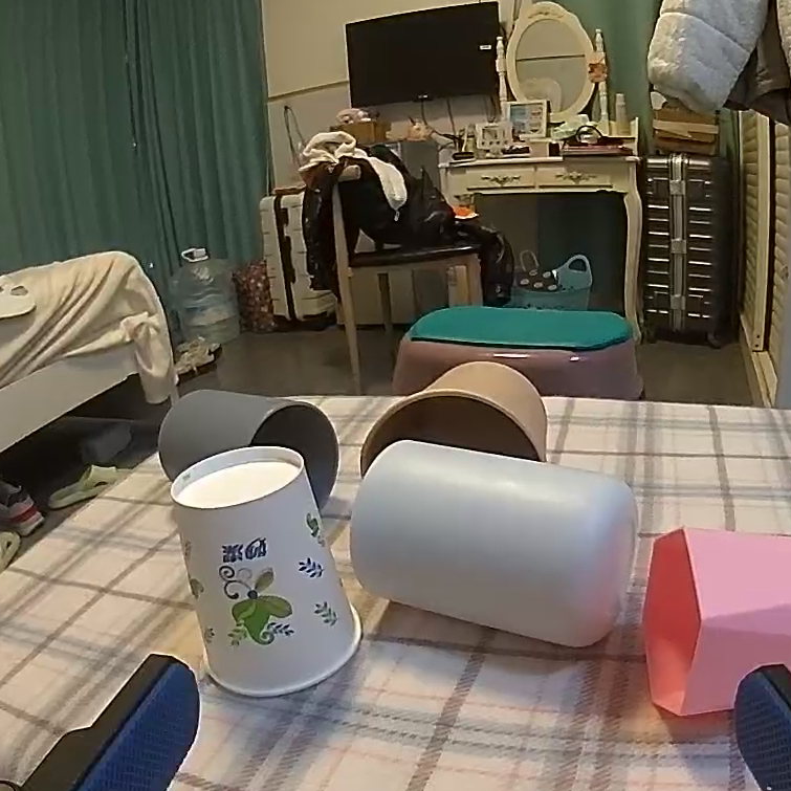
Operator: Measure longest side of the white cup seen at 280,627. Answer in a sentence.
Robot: The overall length of the white cup seen at 280,627 works out to 0.099 meters.
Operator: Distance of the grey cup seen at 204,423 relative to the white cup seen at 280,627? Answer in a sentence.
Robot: The distance of the white cup seen at 280,627 from the grey cup seen at 204,423 is about 0.168 meters.
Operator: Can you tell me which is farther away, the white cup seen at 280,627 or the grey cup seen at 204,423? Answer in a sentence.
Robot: Comparing how far the white cup seen at 280,627 and the grey cup seen at 204,423 are from the camera, the farther is the grey cup.
